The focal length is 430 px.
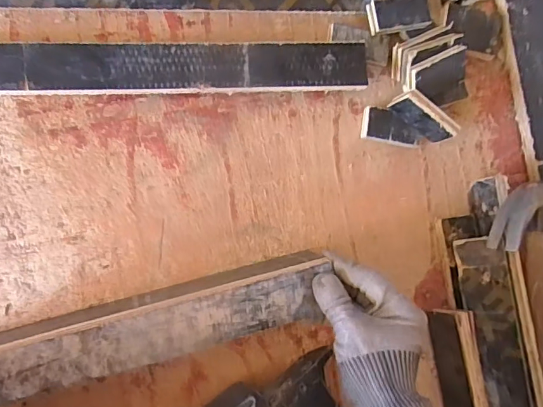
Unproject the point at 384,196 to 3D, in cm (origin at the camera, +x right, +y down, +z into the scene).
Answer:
(12.3, -0.7, 51.2)

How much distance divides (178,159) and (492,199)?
34.4 centimetres

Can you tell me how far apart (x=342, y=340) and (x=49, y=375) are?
0.25 m

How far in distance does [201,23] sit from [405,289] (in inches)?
14.72

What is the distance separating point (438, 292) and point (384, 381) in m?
0.20

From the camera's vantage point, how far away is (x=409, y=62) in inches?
19.30

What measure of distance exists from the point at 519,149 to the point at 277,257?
0.32 m

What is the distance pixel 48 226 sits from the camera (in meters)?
0.40

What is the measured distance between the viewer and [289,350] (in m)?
0.47

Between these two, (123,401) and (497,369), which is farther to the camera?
(497,369)

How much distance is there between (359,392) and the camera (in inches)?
14.04

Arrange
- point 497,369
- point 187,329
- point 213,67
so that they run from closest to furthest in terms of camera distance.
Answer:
point 187,329
point 213,67
point 497,369

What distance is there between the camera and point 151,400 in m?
0.42

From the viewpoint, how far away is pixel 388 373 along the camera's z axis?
355 millimetres

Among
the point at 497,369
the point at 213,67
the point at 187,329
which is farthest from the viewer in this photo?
the point at 497,369

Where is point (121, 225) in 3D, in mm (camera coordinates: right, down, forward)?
(-156, 23, 422)

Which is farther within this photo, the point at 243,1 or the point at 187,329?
the point at 243,1

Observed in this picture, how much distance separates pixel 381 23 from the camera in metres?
0.49

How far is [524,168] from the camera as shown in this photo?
56.8 cm

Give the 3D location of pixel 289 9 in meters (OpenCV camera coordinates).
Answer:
(0.015, -0.208, 0.476)

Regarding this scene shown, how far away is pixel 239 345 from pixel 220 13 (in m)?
0.36

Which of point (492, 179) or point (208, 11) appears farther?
point (492, 179)

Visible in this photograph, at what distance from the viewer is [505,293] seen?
0.49 meters
